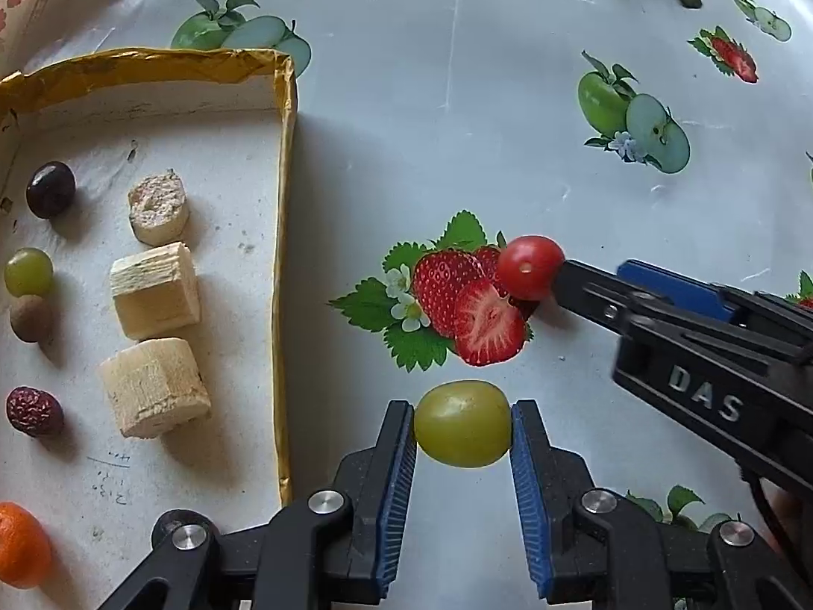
1. Before the grasp: does the smaller green grape at (460, 420) fit within a 0.06 meters grip aperture?
Options: No | Yes
Yes
